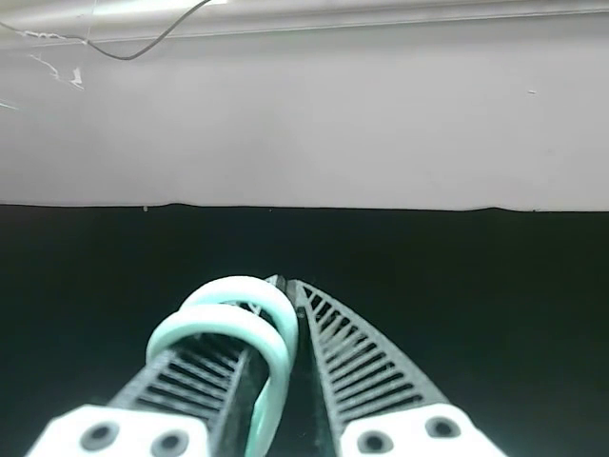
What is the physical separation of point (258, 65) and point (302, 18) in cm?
5.0

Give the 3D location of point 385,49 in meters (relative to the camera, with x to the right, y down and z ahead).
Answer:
(0.051, -0.132, 0.316)

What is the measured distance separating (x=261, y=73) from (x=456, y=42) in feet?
0.483

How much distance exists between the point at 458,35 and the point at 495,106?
7.3cm

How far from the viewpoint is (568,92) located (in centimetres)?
33.3

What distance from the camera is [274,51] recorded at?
324mm

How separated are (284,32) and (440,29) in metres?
0.110

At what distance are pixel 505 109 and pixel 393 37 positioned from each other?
4.49 inches

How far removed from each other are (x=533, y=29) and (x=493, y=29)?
0.089ft

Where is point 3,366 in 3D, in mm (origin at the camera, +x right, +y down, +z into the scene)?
(-328, 144, 448)

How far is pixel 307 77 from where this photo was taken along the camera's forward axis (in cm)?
33.9

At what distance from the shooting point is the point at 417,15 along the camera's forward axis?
0.963 feet

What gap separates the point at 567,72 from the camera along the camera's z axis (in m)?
0.321

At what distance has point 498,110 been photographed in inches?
13.81

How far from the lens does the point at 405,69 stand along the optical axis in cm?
32.9

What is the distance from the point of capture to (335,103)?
1.170ft

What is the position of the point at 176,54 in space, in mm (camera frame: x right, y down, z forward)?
(-109, -136, 336)

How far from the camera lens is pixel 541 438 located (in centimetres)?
33.8
